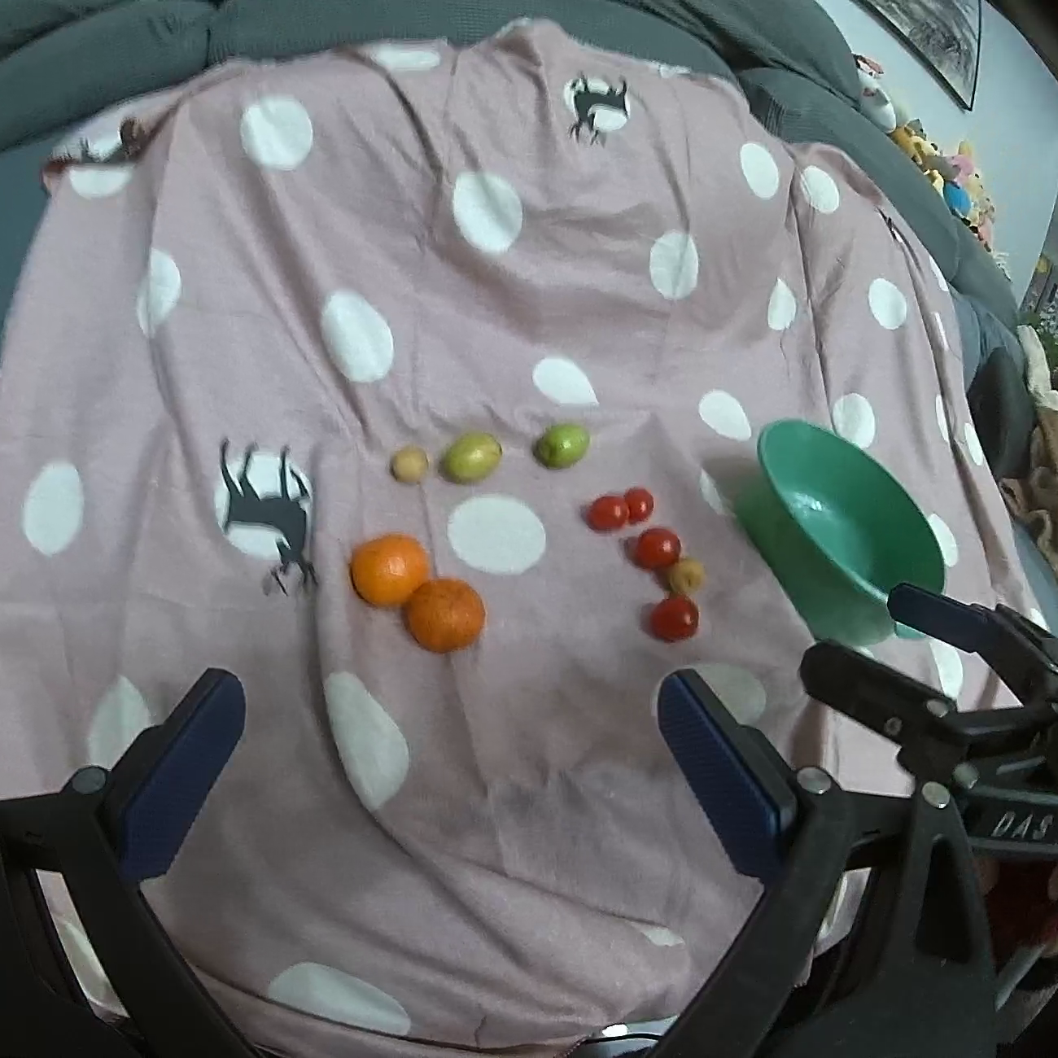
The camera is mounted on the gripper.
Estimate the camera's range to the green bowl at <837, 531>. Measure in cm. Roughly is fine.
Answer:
Approximately 38cm
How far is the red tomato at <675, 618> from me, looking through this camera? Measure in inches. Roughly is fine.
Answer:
Approximately 11in
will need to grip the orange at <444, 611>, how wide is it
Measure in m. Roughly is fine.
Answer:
Approximately 0.04m
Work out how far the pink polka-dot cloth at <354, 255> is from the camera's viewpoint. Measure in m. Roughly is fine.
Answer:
Approximately 0.35m
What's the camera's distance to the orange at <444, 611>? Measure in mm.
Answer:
Approximately 264mm
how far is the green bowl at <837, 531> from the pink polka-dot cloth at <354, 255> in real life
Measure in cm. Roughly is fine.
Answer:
Approximately 50cm
